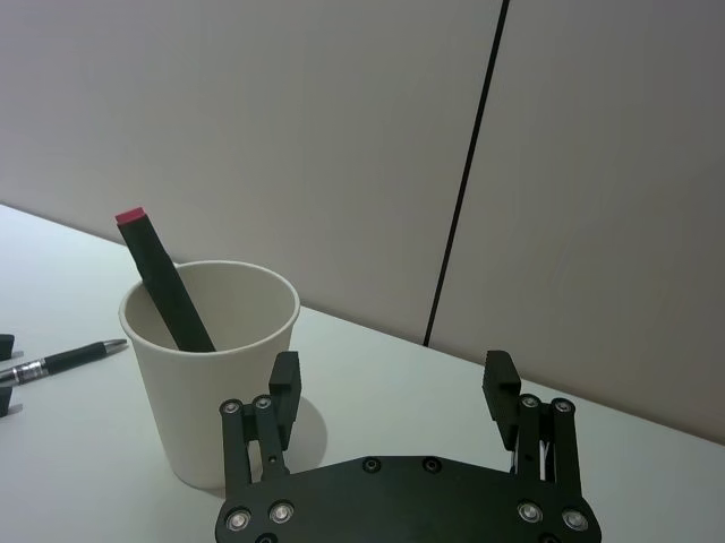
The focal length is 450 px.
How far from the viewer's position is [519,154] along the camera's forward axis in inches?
12.31

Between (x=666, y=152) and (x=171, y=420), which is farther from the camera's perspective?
(x=666, y=152)

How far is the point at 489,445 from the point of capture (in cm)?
31.6

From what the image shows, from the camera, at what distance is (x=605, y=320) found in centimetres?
34.0

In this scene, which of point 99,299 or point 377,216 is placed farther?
point 99,299

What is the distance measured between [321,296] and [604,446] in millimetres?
266

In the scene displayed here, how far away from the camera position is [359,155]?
35.6 centimetres

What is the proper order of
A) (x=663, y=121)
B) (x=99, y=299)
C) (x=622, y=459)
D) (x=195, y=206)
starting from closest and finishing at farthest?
(x=663, y=121)
(x=622, y=459)
(x=99, y=299)
(x=195, y=206)

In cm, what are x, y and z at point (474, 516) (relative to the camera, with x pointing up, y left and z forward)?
(-5.8, -2.6, 10.5)

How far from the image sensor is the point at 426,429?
0.322 metres

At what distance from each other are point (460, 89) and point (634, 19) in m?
0.107

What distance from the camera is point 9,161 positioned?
513mm

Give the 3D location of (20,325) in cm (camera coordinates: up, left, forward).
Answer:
(-4.4, 28.3, 36.2)

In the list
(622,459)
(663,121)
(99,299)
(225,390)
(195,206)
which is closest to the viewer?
(225,390)

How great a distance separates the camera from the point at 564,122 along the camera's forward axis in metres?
0.294

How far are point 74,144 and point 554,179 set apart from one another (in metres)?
0.470

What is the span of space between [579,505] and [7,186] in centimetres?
66.5

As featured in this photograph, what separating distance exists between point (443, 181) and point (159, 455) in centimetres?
27.2

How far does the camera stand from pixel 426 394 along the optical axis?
354 millimetres

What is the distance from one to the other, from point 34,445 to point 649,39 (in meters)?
0.444

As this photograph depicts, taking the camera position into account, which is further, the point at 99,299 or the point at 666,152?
the point at 99,299

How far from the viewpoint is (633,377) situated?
351 mm

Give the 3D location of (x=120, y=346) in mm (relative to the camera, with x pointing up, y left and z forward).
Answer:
(-59, 192, 348)
